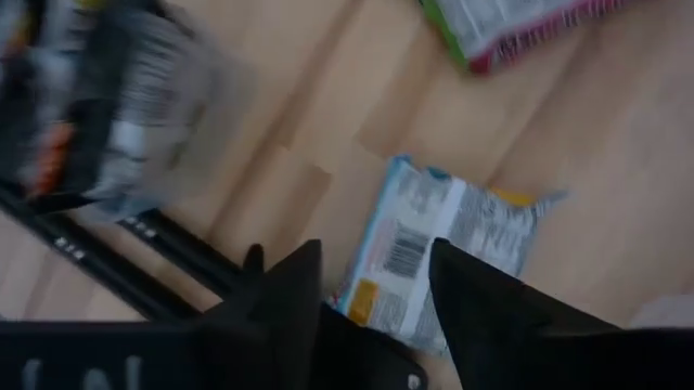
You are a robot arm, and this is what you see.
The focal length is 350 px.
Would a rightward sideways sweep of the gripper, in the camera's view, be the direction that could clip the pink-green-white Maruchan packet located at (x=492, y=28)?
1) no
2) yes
2) yes
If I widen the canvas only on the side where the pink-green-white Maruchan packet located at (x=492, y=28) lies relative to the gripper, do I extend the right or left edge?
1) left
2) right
2) right
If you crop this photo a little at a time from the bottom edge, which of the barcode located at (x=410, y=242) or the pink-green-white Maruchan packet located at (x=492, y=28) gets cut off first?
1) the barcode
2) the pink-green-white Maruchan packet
1) the barcode
